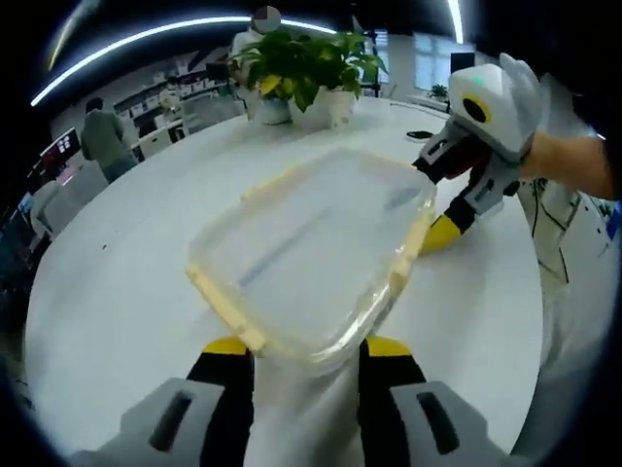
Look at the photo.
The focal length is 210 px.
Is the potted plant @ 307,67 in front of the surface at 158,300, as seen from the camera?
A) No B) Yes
A
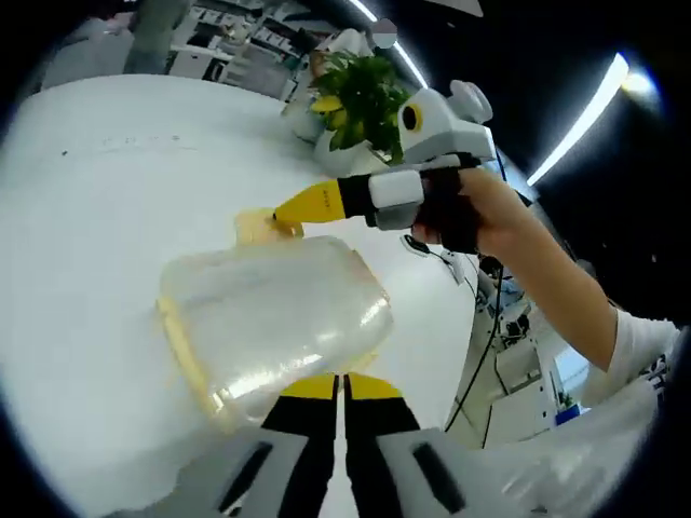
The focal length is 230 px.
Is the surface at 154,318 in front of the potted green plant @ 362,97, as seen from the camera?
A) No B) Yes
B
